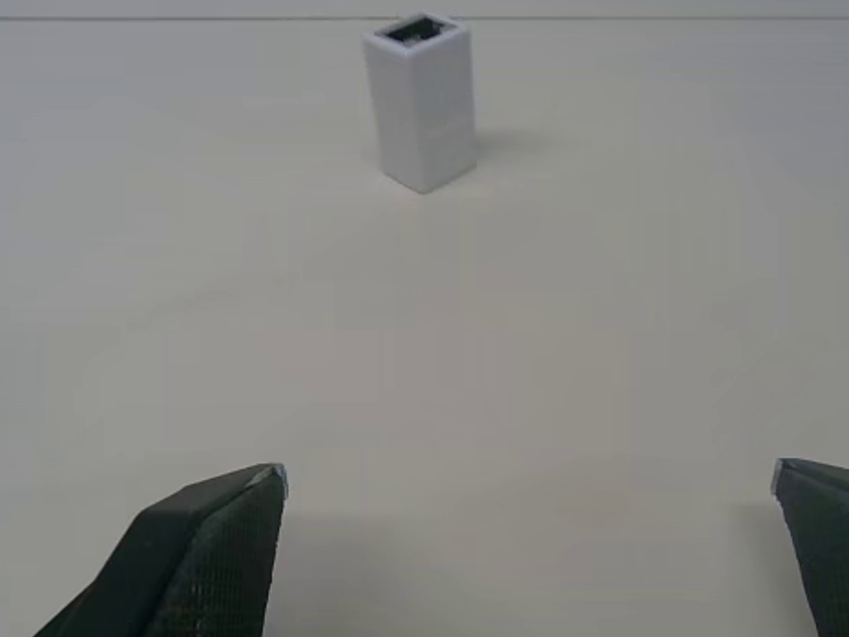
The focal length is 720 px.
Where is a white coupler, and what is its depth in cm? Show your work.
Position in the image: (424, 106)
Edge pixels: (372, 107), (474, 98)
Span in pixels = √((474 − 372)² + (107 − 98)²) = 102 px
Physical span ≈ 2.4 cm
Distance = focal length × physical span ÷ span in pixels = 720 × 2.4 ÷ 102 = 16.9 cm
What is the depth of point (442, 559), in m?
0.104
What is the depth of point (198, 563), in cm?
7.0
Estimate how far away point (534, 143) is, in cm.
18.4
